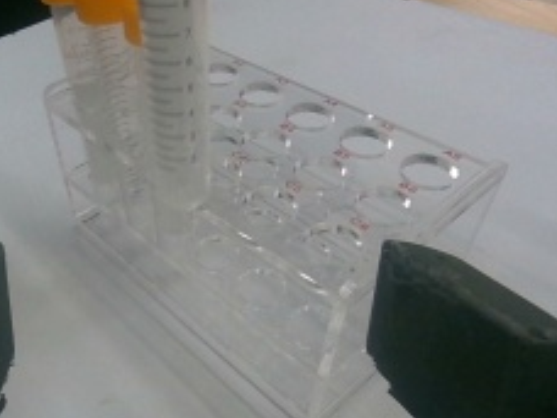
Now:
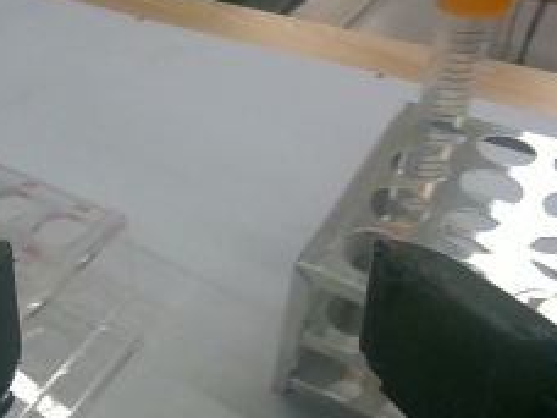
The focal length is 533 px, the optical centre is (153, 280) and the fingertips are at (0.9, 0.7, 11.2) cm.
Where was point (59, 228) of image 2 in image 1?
[429, 172]
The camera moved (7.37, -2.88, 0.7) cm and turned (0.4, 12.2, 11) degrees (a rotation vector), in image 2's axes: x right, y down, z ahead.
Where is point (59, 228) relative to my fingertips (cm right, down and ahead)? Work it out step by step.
Match in image 1: (429, 172)
Lens distortion: small
With the camera's turn undone = (429, 172) rotated by (-0.4, -12.2, -11) degrees = (275, 148)
Disparity in x = 275 - 59 = 216 px
Pixels from centre = 275 - 153 = 122 px
Depth = (focal length · move right - pixels from centre · move ahead) / disparity = (533 · 7.37 - 122 · 0.7) / 216 = (3928.21 - 85.4) / 216 = 3842.81 / 216 = 17.8 cm
Right of the camera = (x - centre x) · depth / focal length = (59 - 153) · 17.8 / 533 = -3.1 cm
Down from the camera = (y - centre y) · depth / focal length = (228 - 280) · 17.8 / 533 = -1.7 cm
Offset = (right, down, depth) - fingertips = (-3.1, -1.7, 17.8) - (0.9, 0.7, 11.2) = (-4.0, -2.4, 6.6) cm
Is that point where the fingertips would close? no
